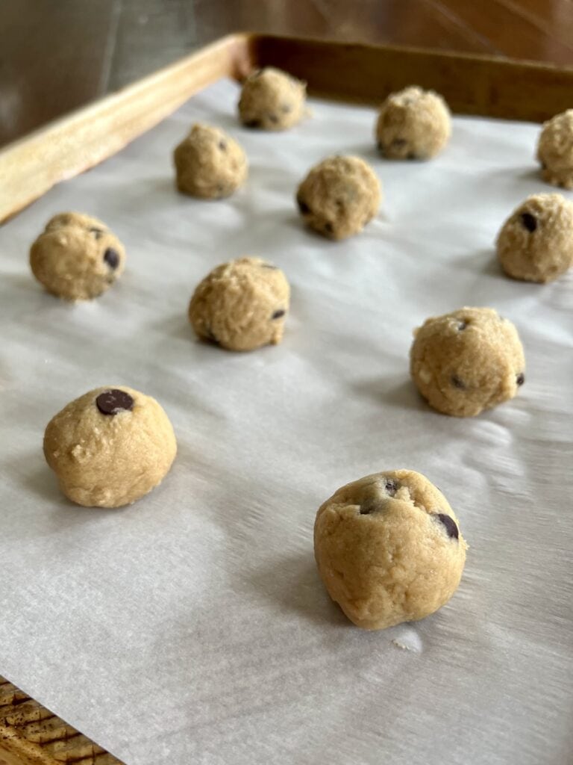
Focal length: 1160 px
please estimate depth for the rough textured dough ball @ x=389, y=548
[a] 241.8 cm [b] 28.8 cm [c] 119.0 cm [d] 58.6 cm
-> [b]
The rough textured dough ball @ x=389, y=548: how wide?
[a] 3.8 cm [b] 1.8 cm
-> [a]
